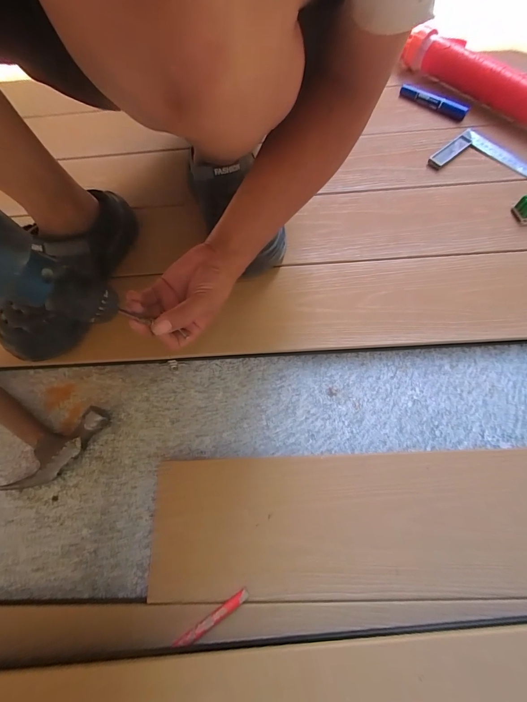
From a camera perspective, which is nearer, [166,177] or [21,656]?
[21,656]

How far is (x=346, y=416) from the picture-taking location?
412 millimetres

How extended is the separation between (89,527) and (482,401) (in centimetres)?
54.9

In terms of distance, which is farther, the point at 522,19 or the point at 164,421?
the point at 522,19

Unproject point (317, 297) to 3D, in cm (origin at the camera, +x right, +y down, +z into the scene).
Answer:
(8.5, -8.4, 46.2)

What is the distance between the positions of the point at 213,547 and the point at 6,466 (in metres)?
0.31

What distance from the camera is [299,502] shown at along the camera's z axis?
0.35 m

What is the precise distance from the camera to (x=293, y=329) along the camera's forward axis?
452mm

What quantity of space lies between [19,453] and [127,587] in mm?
237

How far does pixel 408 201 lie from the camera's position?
523mm

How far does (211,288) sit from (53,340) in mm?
246

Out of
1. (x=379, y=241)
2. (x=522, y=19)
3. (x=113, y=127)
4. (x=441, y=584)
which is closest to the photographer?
(x=441, y=584)

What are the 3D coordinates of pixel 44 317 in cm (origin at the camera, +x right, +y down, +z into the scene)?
(-29.8, -4.6, 40.1)

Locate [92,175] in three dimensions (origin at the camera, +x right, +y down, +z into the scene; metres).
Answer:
(-0.325, -0.333, 0.558)

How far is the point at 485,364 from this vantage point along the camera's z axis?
0.43 meters

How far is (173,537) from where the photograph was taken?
0.35m

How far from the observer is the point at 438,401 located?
41.3 centimetres

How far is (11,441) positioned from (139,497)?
0.21m

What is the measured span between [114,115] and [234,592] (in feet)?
2.51

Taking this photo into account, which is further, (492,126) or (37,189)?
(492,126)

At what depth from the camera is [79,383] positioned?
448 millimetres

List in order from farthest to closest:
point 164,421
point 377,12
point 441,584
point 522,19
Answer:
point 522,19, point 164,421, point 441,584, point 377,12

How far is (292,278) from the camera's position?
477 millimetres
